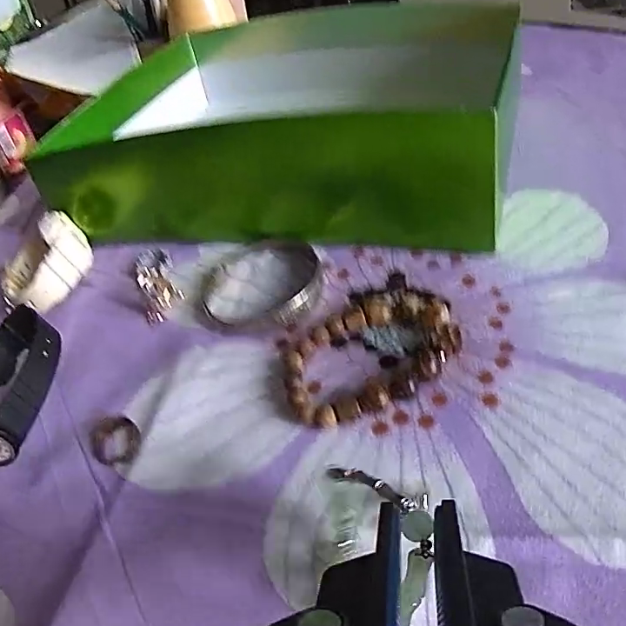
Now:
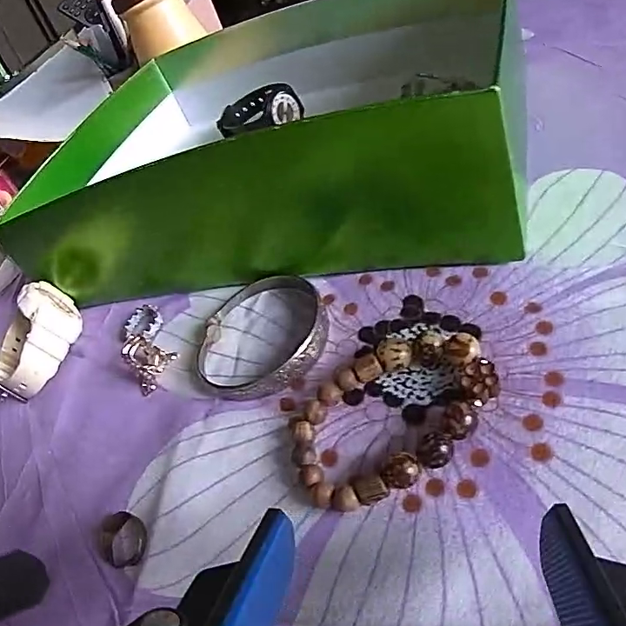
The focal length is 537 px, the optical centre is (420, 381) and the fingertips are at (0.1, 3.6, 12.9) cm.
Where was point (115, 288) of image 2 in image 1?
[128, 231]
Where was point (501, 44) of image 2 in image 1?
[503, 76]
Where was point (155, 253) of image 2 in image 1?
[170, 206]
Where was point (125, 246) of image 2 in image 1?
[142, 196]
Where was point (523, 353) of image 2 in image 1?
[484, 325]
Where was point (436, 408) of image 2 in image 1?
[408, 359]
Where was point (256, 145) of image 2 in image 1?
[274, 128]
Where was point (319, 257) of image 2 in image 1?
[319, 230]
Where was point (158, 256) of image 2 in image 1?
[172, 209]
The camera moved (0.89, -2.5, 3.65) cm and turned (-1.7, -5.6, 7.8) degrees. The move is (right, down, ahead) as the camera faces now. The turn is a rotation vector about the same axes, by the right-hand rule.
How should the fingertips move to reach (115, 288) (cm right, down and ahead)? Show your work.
Match in image 1: (128, 231)
Lens distortion: large, but it has little effect on this depth
Without the rotation = (128, 231) rotated by (1.7, 5.6, -7.8) degrees = (173, 257)
Disparity in x = 173 − 115 = 58 px
Pixels from centre = 173 − 420 = -247 px
Depth = (focal length × move right − pixels from centre × move ahead) ÷ disparity = (537 × 0.89 − (-247) × 3.65) ÷ 58 = (477.93 − (-901.55)) ÷ 58 = 1379.48 ÷ 58 = 23.8 cm
Right of the camera ≈ -15.5 cm
Down from the camera ≈ -4.8 cm
From the fingertips = (right, down, depth) − fingertips = (-15.5, -4.8, 23.8) − (0.1, 3.6, 12.9) = (-15.6, -8.4, 10.9) cm
Between the fingers? no
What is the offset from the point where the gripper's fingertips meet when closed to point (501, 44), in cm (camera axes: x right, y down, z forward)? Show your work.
Match in image 1: (503, 76)
Lens distortion: too large to triangulate
Estimated depth ≈ 16.3 cm
Right of the camera ≈ 2.9 cm
Down from the camera ≈ -12.1 cm
From the fingertips = (right, down, depth) − fingertips = (2.9, -12.1, 16.3) − (0.1, 3.6, 12.9) = (2.8, -15.7, 3.4) cm
Between the fingers? no
